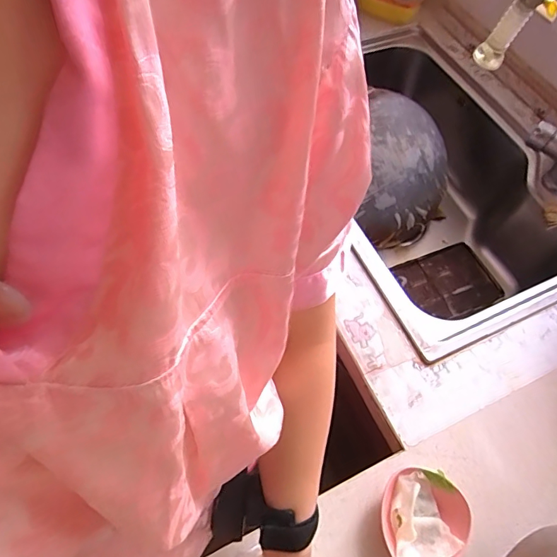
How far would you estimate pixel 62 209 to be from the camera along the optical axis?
6.25 inches

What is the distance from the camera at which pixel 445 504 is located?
468mm

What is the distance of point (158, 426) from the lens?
20.5 centimetres

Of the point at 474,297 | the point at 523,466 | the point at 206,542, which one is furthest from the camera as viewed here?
the point at 474,297

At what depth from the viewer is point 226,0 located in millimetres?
169

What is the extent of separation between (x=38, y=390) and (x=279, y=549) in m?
0.28

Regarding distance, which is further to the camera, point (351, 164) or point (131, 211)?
point (351, 164)

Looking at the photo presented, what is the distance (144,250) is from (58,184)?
0.04 metres

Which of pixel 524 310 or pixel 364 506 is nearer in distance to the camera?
pixel 364 506

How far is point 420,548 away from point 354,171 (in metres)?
0.41

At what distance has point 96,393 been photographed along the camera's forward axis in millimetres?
191

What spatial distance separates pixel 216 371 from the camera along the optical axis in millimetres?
234

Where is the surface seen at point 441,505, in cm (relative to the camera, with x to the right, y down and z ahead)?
(17.8, 24.5, 47.0)

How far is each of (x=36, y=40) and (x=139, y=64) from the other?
0.03 m

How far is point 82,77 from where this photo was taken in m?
0.14

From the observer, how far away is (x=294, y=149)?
8.47 inches

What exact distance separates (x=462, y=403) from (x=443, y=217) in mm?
493

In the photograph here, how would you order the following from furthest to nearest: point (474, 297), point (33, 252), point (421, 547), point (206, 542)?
point (474, 297)
point (421, 547)
point (206, 542)
point (33, 252)

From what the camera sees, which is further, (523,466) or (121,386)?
(523,466)

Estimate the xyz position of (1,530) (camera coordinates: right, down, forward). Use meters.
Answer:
(-0.137, 0.125, 0.227)

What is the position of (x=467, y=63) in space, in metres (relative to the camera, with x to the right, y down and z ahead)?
(0.390, -0.443, 0.885)

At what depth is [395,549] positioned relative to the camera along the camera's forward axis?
44.0 cm

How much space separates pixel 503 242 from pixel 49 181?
2.731ft
